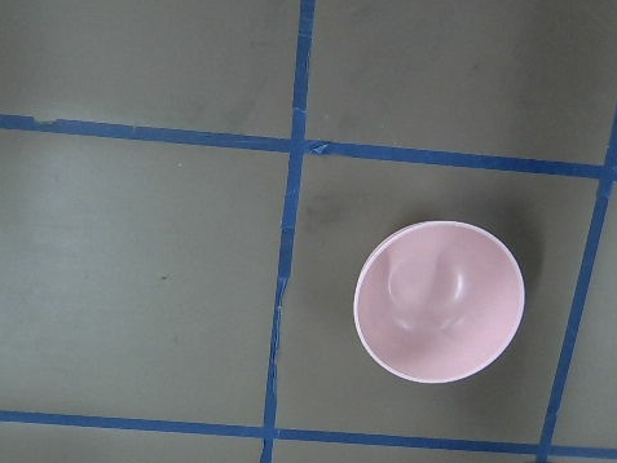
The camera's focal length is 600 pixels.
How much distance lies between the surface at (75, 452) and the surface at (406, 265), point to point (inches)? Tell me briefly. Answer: Measured in 3D, the distance from the surface at (75, 452) to the surface at (406, 265) is 12.3 inches.
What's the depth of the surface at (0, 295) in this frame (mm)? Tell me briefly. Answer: The estimated depth of the surface at (0, 295) from the camera is 454 millimetres.
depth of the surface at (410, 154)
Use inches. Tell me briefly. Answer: From the viewpoint of this photo, the surface at (410, 154) is 17.6 inches away.
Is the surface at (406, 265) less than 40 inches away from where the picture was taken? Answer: yes
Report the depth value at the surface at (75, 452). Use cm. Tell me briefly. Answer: The surface at (75, 452) is at a depth of 48.6 centimetres.
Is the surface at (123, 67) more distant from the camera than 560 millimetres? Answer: no
